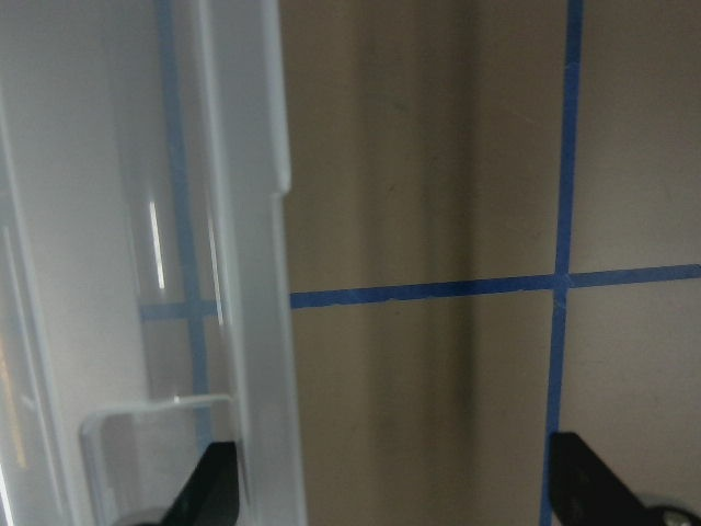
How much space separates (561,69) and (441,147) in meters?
0.085

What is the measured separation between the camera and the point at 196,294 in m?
0.302

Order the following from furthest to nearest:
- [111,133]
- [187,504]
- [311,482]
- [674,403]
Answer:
[674,403] > [311,482] > [111,133] > [187,504]

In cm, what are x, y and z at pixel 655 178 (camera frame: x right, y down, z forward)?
(19.5, -5.5, 32.7)

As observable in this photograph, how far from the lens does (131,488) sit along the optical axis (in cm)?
31.3

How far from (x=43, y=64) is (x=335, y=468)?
294mm

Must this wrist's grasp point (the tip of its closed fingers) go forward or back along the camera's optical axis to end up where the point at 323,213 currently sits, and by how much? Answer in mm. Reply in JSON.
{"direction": "forward", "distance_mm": 143}

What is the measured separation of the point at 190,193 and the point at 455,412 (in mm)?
220

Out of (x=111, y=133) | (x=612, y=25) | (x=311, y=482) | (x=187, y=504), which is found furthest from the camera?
(x=311, y=482)

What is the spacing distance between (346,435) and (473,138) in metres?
0.205

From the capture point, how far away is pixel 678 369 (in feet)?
1.180

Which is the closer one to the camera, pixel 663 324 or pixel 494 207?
pixel 494 207

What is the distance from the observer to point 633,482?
0.375 meters

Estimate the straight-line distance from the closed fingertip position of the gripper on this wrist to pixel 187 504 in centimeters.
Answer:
6.8

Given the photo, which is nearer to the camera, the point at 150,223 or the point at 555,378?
the point at 150,223

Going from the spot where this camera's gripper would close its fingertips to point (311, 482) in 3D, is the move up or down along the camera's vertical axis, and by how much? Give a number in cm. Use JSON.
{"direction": "down", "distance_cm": 8.9}

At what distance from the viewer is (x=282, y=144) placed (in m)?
0.291

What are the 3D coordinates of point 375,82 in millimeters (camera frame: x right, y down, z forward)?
(13, -103, 292)

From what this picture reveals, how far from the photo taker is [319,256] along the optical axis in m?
0.308

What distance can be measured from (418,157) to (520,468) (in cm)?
22.9

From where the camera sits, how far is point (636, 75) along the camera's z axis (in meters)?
0.311

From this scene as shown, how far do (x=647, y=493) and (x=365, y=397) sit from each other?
0.234 meters

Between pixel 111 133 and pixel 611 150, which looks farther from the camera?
pixel 611 150

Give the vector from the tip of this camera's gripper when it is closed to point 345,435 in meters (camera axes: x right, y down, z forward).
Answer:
(-0.017, 0.056, 0.175)

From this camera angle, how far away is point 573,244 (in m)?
0.329

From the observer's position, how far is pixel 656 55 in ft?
1.016

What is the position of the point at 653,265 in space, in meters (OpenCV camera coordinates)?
(0.201, 0.002, 0.340)
